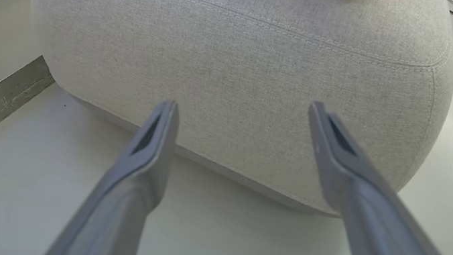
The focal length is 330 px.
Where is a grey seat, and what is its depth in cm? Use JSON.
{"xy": [171, 23], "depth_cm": 34.6}
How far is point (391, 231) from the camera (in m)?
0.065
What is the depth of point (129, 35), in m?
0.368
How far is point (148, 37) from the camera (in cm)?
35.9
